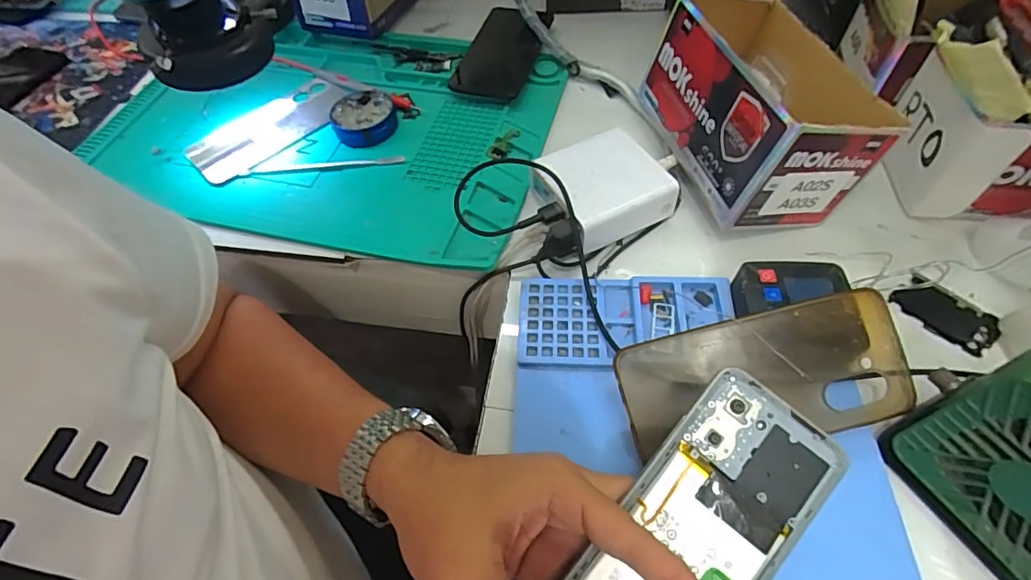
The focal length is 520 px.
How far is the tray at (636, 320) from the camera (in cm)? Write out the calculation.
Opposite edges: (519, 320), (733, 315)
Actual size ≈ 15.3 cm
Apparent size = √((733 − 519)² + (320 − 315)²) = 214 px
Depth = focal length × actual size / apparent size = 520 × 15.3 / 214 = 37.2 cm
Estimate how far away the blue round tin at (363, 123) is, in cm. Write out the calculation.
Opposite edges: (329, 119), (398, 119)
Actual size ≈ 6.8 cm
Apparent size = 398 − 329 = 69 px
Depth = focal length × actual size / apparent size = 520 × 6.8 / 69 = 51.2 cm
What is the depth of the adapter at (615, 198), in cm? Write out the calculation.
Opposite edges: (540, 203), (649, 154)
Actual size ≈ 9.8 cm
Apparent size = √((649 − 540)² + (203 − 154)²) = 120 px
Depth = focal length × actual size / apparent size = 520 × 9.8 / 120 = 42.5 cm
